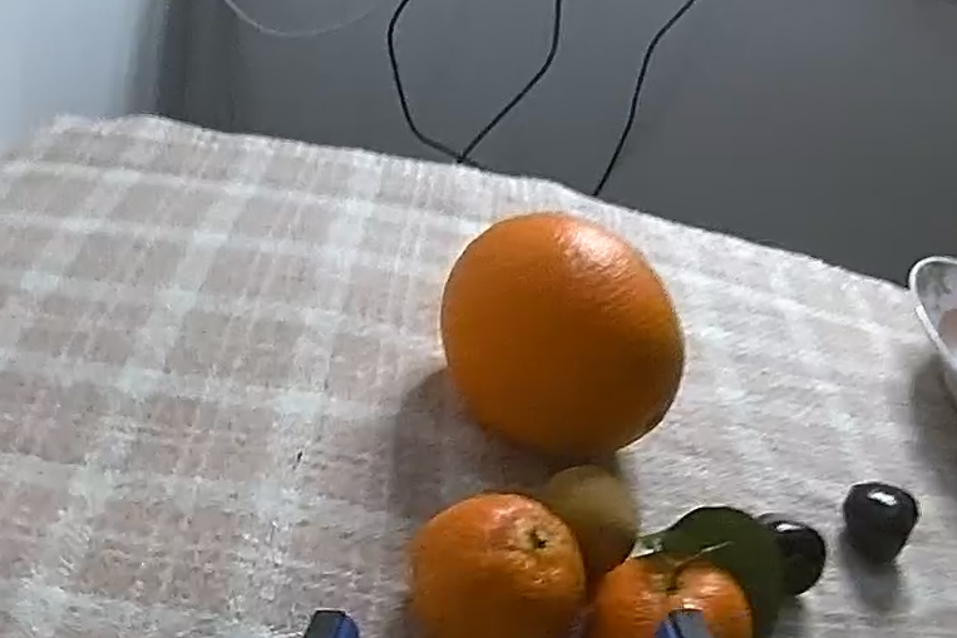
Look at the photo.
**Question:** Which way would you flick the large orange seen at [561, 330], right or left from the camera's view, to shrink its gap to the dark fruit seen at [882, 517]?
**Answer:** right

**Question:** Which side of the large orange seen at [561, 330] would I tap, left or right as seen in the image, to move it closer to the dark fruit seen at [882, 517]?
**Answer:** left

